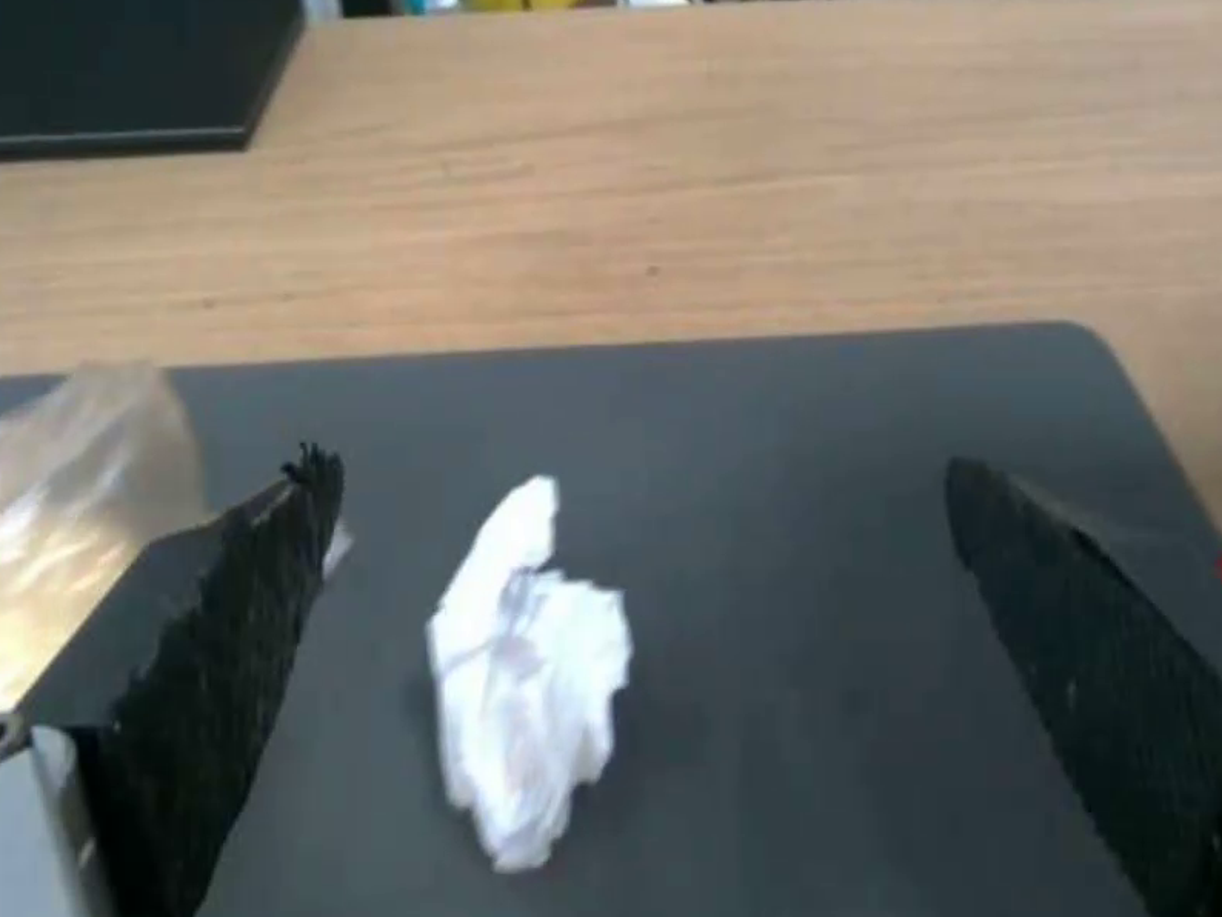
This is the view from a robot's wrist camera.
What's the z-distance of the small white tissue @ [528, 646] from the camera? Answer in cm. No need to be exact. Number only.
18
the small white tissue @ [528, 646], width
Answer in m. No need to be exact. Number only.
0.05
